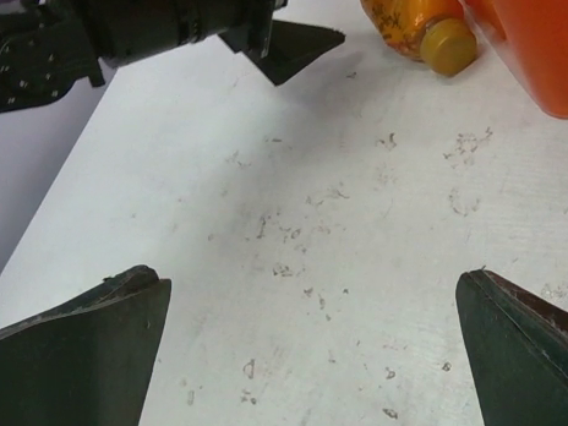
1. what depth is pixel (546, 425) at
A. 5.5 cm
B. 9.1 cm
B. 9.1 cm
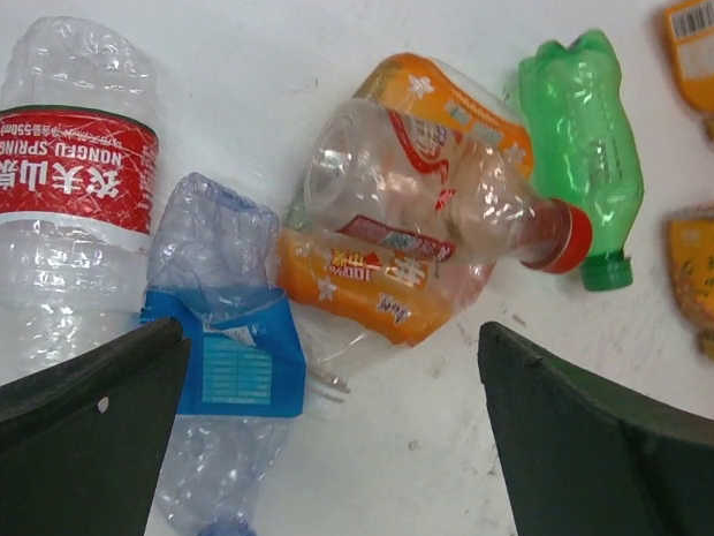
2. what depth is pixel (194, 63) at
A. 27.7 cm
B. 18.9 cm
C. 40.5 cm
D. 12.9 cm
A. 27.7 cm
